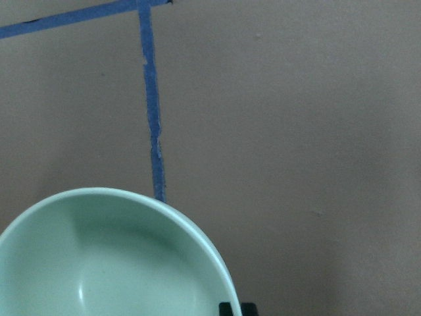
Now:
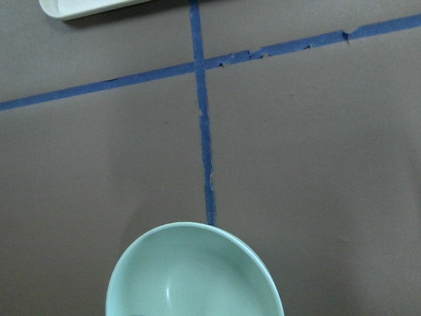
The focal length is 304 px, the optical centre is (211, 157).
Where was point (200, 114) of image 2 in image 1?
[145, 62]
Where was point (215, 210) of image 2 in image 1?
[164, 182]
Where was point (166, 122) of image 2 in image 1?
[102, 74]
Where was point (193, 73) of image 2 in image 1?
[135, 11]
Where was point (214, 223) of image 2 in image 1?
[163, 198]
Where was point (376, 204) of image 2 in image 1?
[357, 169]
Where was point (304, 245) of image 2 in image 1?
[271, 221]
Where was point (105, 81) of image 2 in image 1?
[24, 23]
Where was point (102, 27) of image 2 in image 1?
out of view
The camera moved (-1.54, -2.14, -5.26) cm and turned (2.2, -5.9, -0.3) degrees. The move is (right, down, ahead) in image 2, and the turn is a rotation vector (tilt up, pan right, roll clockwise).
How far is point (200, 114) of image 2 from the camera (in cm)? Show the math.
In image 1: (145, 62)
Lens distortion: small
With the camera's turn undone = (145, 62) rotated by (-2.2, 5.9, 0.3) degrees = (178, 76)
Shift in y = 76 - 114 = -38 px
Pixels from centre = 76 - 157 = -81 px
Depth = (focal length * move down - pixels from centre * move ahead) / shift = (304 * (-2.14) - (-81) * (-5.26)) / (-38) = (-650.56 - 426.06) / (-38) = -1076.62 / (-38) = 28.3 cm
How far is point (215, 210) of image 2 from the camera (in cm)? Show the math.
In image 1: (164, 182)
Lens distortion: small
With the camera's turn undone = (164, 182) rotated by (-2.2, 5.9, 0.3) degrees = (195, 193)
Shift in x = 195 - 215 = -20 px
Pixels from centre = 195 - 211 = -16 px
Depth = (focal length * move right - pixels from centre * move ahead) / shift = (304 * (-1.54) - (-16) * (-5.26)) / (-20) = (-468.16 - 84.16) / (-20) = -552.32 / (-20) = 27.6 cm
